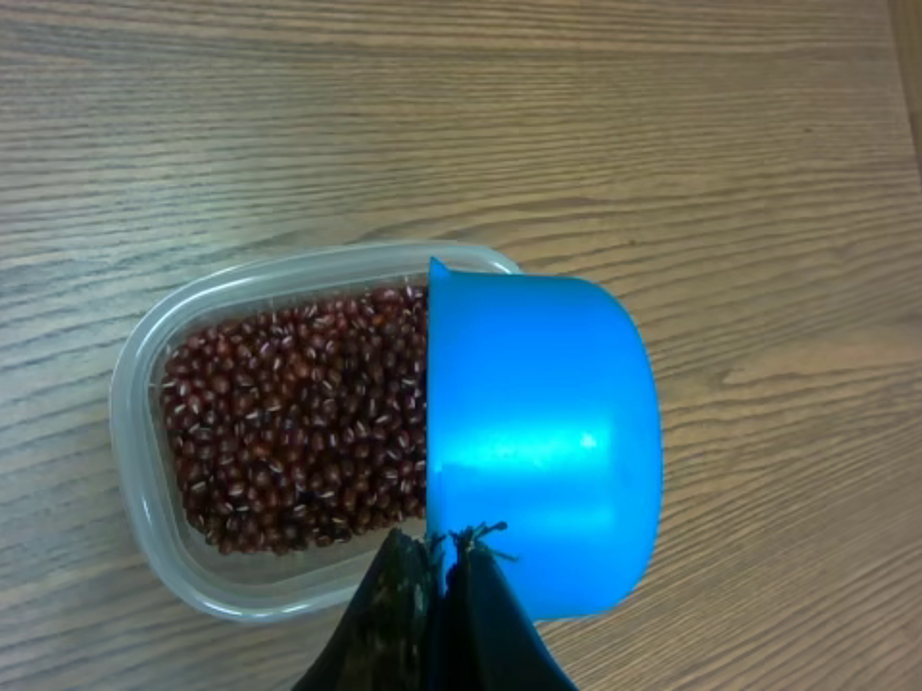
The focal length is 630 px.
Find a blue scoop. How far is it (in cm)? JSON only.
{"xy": [544, 415], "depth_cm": 10.7}
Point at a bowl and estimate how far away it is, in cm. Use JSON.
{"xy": [262, 586], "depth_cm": 20.2}
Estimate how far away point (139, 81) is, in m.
0.258
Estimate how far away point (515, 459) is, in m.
0.105
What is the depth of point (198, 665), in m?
0.254
